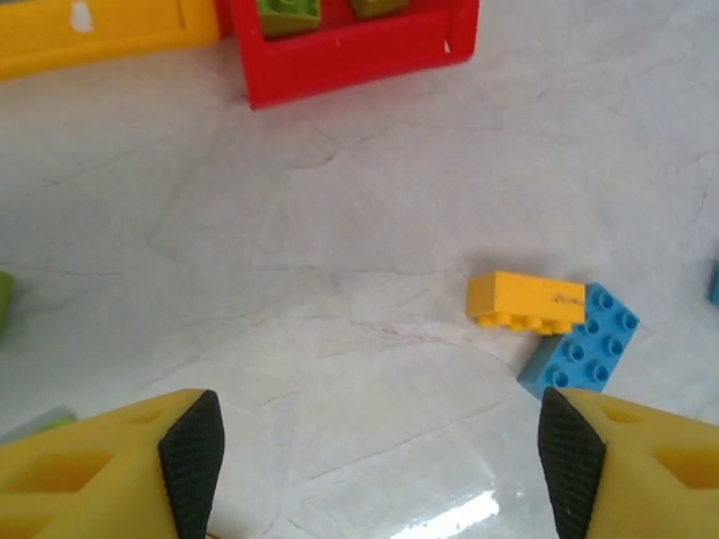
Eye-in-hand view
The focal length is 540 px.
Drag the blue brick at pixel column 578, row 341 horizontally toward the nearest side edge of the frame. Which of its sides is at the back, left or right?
left
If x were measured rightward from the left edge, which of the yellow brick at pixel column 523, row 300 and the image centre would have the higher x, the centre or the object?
the object
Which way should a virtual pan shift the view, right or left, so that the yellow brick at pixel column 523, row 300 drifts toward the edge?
left
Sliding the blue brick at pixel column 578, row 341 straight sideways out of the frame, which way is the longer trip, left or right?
left
